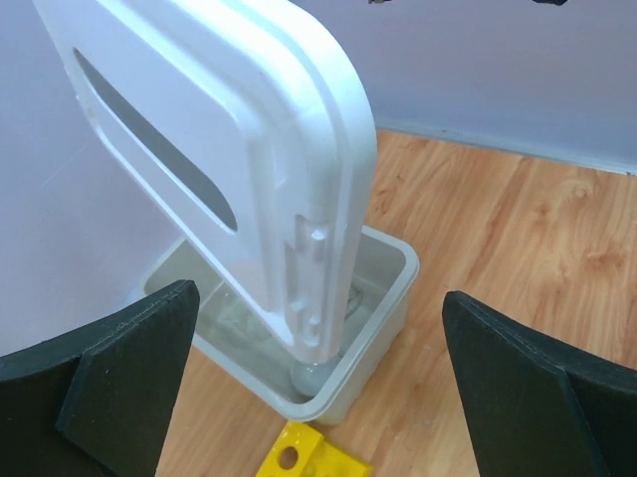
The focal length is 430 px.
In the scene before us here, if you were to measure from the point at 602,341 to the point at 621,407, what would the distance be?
520 millimetres

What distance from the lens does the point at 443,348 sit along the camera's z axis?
528 millimetres

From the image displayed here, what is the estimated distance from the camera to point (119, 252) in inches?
26.19

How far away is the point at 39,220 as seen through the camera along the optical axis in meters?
0.55

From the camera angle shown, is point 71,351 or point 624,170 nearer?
point 71,351

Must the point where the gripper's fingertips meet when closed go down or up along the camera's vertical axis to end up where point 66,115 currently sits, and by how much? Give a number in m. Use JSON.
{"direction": "up", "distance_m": 0.177}

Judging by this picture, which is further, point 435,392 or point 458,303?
point 435,392

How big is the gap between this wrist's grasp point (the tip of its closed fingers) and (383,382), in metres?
0.41

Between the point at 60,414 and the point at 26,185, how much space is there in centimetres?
56.2

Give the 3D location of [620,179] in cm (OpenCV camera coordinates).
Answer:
(43.4, -8.5, 60.9)

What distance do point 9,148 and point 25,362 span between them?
539 mm

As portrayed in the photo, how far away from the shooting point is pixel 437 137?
80.9 centimetres

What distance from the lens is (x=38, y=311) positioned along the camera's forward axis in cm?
58.2

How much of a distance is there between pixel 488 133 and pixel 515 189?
0.551 feet

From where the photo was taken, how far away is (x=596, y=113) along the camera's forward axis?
2.098ft

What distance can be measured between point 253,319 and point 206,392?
0.376ft

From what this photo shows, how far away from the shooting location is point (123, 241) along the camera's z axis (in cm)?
66.7

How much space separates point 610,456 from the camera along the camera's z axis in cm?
6.2

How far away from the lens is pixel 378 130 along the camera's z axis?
80.2 cm

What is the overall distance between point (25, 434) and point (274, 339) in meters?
0.53

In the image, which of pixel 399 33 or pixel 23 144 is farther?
pixel 399 33

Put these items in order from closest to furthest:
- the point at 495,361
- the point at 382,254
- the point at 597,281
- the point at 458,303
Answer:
the point at 495,361
the point at 458,303
the point at 382,254
the point at 597,281

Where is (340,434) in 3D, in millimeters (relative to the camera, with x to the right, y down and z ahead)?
(26, 230, 499)

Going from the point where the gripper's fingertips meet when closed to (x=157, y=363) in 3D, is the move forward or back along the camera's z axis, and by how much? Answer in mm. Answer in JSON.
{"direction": "back", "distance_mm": 33}

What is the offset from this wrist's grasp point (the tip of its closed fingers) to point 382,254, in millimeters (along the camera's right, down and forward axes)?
(73, -1, 342)

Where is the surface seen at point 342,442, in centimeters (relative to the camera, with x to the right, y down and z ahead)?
(2.8, 23.7, 49.2)

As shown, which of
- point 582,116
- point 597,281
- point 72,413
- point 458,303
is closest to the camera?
point 72,413
